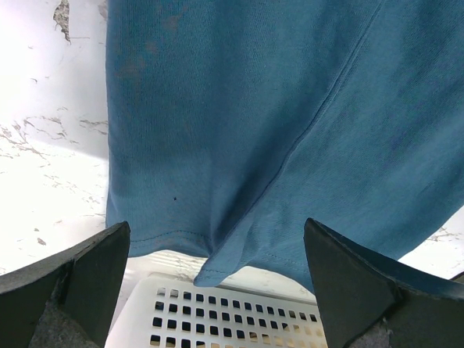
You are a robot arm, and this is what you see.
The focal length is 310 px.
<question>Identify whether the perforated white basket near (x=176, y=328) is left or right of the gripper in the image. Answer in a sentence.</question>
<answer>The side of the gripper that the perforated white basket near (x=176, y=328) is on is the left.</answer>
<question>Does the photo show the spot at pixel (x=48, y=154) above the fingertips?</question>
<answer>Yes.</answer>
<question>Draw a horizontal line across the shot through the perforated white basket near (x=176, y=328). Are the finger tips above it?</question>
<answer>Yes.</answer>
